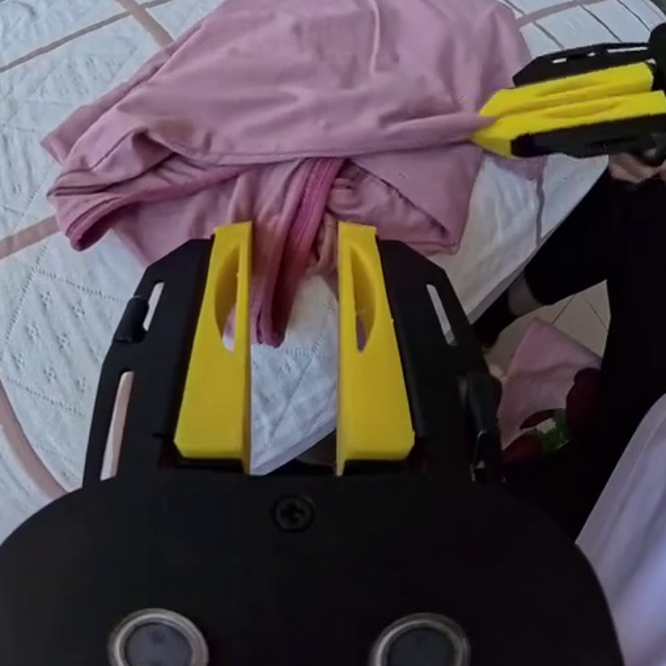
<question>Quick check: how far is the spot at pixel column 287, row 444 from the spot at pixel column 365, row 380, in m? Format: JSON</question>
<answer>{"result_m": 0.159}</answer>
<question>Quick check: how far is the spot at pixel column 169, row 408 from the spot at pixel column 87, row 410, in m? Format: JSON</question>
<answer>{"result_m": 0.132}</answer>
<question>Quick check: how far is the spot at pixel column 42, row 448 from the spot at pixel column 168, row 410, in m? Format: JSON</question>
<answer>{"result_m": 0.155}</answer>
<question>Guess how far the spot at pixel column 365, row 380 is from the lens. In m, please. Format: JSON</question>
<answer>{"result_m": 0.081}</answer>
